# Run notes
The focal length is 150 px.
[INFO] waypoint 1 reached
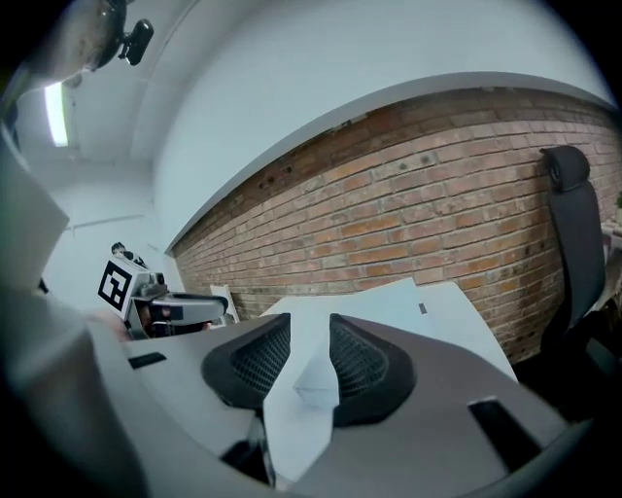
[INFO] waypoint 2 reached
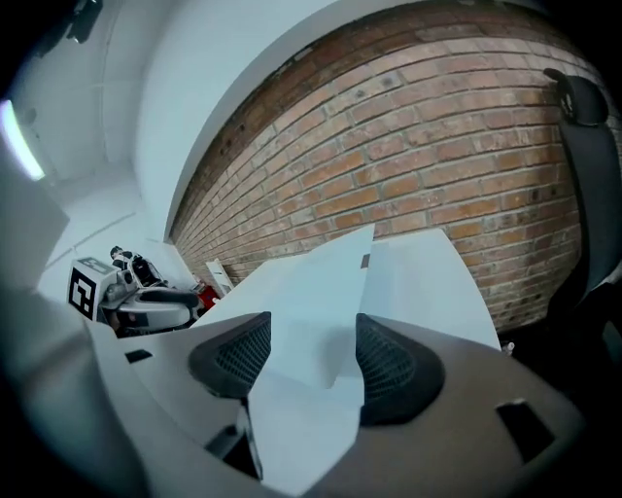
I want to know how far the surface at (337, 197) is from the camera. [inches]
18.6

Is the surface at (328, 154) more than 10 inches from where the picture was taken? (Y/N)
Y

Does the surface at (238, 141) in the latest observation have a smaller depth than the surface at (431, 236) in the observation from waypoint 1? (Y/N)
N

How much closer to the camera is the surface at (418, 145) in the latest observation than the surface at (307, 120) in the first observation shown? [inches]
4.5

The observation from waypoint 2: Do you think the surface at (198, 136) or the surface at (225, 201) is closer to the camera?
surface at (198, 136)

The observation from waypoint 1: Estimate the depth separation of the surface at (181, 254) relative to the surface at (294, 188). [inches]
39.0

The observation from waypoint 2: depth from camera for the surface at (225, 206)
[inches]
30.2

